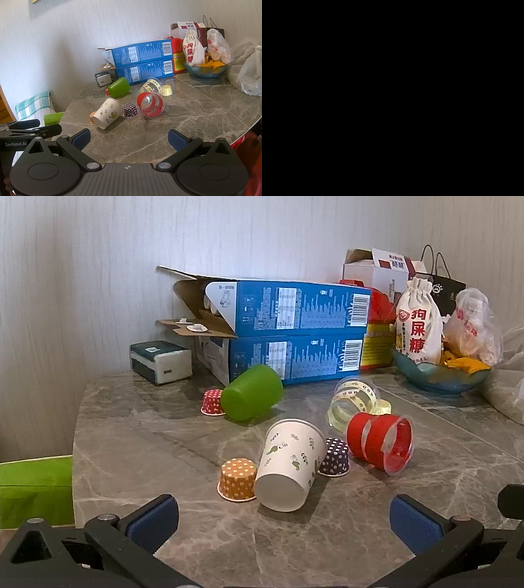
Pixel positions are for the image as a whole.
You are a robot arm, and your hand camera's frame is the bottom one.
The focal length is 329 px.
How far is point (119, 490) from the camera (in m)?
0.337
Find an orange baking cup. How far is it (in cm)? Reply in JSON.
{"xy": [239, 480], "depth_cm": 33.1}
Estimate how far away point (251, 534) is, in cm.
29.7
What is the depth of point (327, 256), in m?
0.884
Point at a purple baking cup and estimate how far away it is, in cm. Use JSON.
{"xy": [336, 457], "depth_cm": 38.2}
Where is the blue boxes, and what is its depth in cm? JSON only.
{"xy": [296, 331], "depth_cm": 61.9}
